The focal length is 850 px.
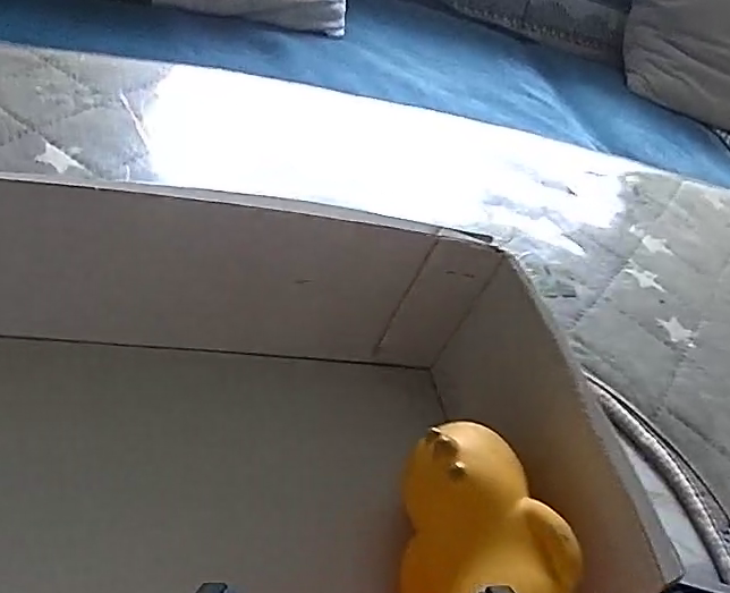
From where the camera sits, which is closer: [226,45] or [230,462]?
[230,462]

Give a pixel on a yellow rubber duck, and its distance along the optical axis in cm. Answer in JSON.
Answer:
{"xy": [485, 523], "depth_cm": 24.4}

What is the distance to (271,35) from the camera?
4.579 ft

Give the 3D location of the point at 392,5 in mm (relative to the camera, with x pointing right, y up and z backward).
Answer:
(58, 616, -1702)

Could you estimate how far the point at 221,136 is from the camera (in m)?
0.451

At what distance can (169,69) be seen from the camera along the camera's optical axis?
0.491m

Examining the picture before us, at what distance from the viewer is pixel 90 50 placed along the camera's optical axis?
117.2 centimetres

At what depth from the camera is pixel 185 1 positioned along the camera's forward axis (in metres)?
1.373

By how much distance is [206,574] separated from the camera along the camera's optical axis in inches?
9.71

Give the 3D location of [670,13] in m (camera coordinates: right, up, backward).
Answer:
(0.719, 0.690, -1.839)

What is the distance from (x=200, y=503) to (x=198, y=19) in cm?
124.1

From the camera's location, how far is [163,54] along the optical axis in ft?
4.017

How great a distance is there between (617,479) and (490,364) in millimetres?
82

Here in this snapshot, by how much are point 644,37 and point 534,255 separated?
1.628 meters

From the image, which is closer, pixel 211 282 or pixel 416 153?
pixel 211 282

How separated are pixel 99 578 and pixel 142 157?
23.8 cm

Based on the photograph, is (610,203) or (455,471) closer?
(455,471)

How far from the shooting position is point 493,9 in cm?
181.5
